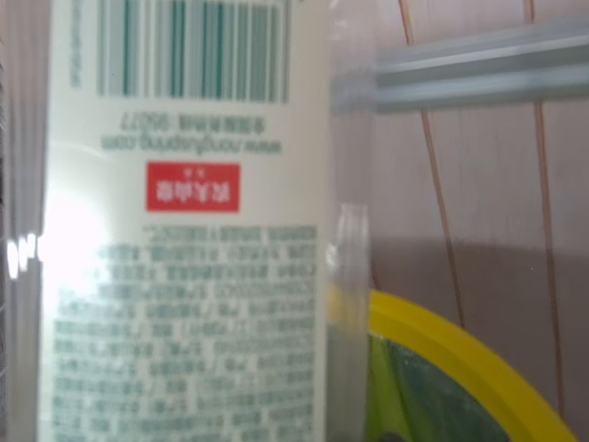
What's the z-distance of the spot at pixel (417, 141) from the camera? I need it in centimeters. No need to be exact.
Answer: 37 cm
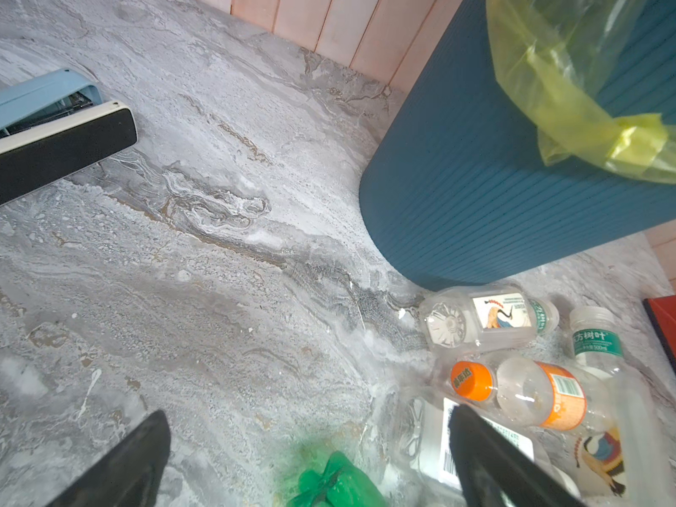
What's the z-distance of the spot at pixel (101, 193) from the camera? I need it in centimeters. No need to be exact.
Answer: 23 cm
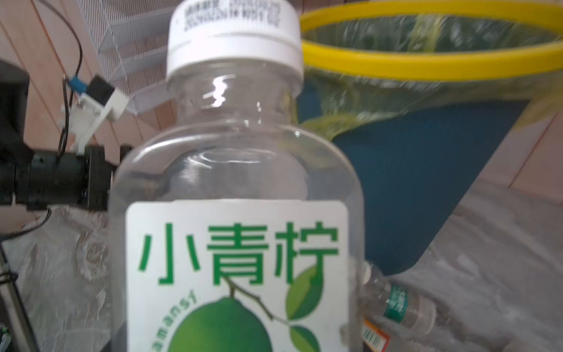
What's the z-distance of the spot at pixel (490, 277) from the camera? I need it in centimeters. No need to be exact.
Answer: 42 cm
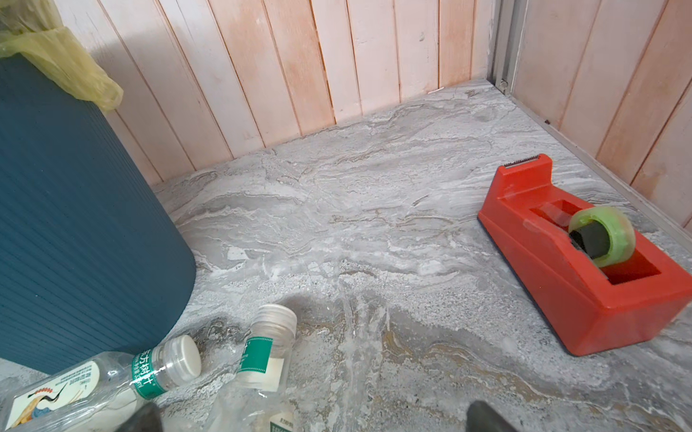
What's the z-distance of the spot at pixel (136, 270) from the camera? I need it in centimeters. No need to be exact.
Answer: 28 cm
